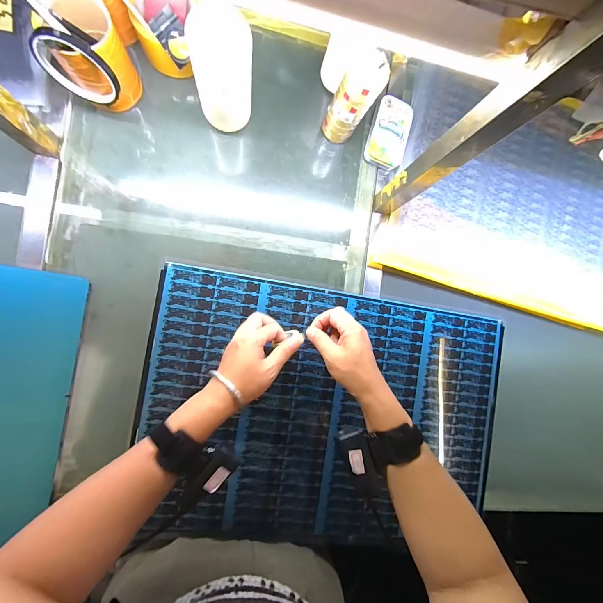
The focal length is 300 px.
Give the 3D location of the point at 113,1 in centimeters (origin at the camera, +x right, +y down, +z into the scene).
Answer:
(-24.2, -38.6, 38.2)

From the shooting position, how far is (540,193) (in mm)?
568

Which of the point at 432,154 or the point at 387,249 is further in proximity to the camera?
the point at 387,249

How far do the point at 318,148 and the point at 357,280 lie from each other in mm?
233

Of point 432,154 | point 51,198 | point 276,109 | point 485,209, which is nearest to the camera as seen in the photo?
point 432,154

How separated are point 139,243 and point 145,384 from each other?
0.21m

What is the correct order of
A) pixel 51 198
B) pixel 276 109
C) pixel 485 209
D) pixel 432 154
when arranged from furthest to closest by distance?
pixel 485 209 > pixel 276 109 > pixel 51 198 > pixel 432 154

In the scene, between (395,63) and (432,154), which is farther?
(395,63)

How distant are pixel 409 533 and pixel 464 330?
0.34 m

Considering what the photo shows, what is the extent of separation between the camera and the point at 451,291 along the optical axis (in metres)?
0.53

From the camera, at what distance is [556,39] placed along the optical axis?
21.0 cm

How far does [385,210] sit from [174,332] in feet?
1.30

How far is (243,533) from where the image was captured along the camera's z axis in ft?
1.52

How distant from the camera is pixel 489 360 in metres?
0.55

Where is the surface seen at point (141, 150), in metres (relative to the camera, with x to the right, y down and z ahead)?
(-0.243, -0.229, 0.452)

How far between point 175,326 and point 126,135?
0.972 ft

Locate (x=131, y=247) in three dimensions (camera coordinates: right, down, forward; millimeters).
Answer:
(-256, -80, 447)

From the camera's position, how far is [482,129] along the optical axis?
27.7cm

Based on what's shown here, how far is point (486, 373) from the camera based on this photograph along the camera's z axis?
0.55 m

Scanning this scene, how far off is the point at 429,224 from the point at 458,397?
31.4cm

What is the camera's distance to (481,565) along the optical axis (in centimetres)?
28.2

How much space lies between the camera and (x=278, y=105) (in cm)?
48.8

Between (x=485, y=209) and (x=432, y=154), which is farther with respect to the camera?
(x=485, y=209)
